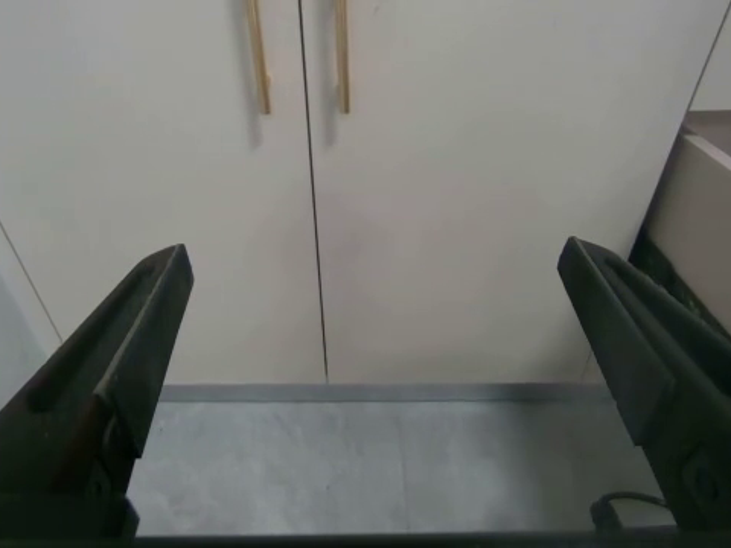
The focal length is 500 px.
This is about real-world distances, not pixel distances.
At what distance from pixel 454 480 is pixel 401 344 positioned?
240 mm

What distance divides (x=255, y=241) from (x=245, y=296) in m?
0.09

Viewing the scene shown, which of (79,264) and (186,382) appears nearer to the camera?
(79,264)

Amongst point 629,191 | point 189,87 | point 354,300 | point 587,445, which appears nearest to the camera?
point 189,87

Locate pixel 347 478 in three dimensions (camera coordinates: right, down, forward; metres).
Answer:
(-0.027, 0.321, 0.776)

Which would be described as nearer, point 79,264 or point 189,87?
point 189,87

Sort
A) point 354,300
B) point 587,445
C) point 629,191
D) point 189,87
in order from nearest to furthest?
1. point 189,87
2. point 629,191
3. point 354,300
4. point 587,445

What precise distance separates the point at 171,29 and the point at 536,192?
424 millimetres

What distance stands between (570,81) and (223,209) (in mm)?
401

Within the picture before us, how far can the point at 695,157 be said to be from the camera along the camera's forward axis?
1.813ft

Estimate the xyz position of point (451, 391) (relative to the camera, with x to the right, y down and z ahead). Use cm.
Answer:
(14.9, 20.5, 87.0)

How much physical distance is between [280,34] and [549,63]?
0.26 m

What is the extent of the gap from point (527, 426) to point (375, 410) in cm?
25.8

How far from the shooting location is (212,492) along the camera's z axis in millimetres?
753

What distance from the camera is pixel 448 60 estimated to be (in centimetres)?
49.5

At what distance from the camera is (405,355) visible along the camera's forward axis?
751mm

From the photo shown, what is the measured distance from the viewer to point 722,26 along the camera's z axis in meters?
0.48

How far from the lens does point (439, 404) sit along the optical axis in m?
0.88

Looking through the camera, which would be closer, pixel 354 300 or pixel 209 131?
pixel 209 131

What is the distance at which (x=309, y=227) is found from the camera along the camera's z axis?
609 mm

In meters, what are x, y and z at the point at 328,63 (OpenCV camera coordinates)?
(-0.037, -0.208, 0.493)

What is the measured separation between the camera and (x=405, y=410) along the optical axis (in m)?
0.87

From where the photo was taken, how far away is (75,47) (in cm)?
47.7
